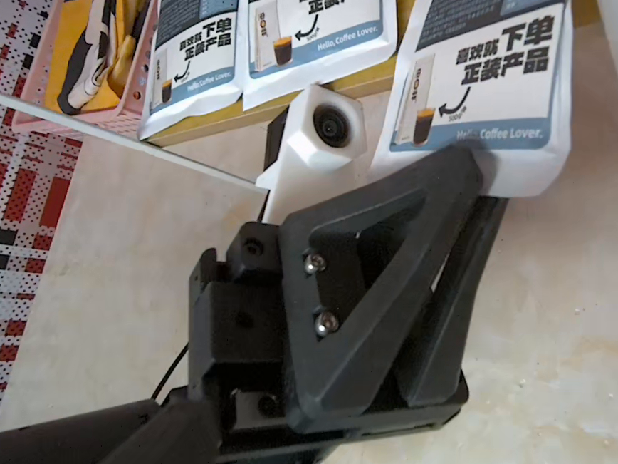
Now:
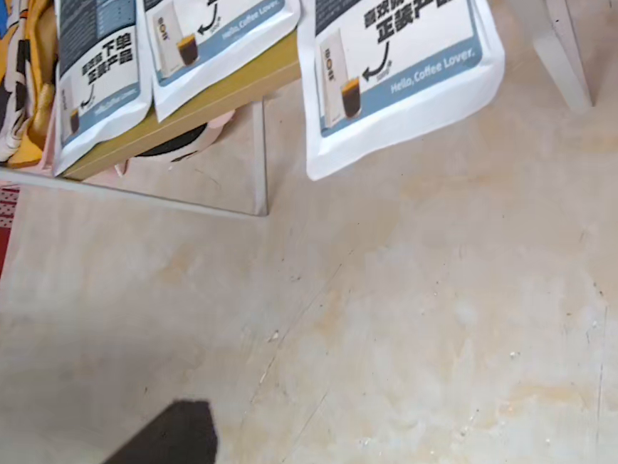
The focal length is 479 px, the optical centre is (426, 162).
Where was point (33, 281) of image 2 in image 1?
[89, 229]
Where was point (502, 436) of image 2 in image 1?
[562, 389]
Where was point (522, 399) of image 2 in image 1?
[585, 354]
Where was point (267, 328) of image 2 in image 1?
hidden
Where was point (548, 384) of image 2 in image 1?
[613, 340]
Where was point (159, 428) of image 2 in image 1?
on the gripper
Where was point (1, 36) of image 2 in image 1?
out of view
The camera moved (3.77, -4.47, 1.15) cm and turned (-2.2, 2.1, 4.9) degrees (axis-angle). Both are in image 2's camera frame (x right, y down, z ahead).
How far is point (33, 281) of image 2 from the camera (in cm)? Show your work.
Match in image 1: (89, 229)
Lens distortion: small, but non-square pixels can throw off triangulation
Depth ≈ 59.0 cm
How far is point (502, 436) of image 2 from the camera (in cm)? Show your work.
Match in image 1: (562, 389)
Lens distortion: small, but non-square pixels can throw off triangulation
Depth ≈ 29.6 cm
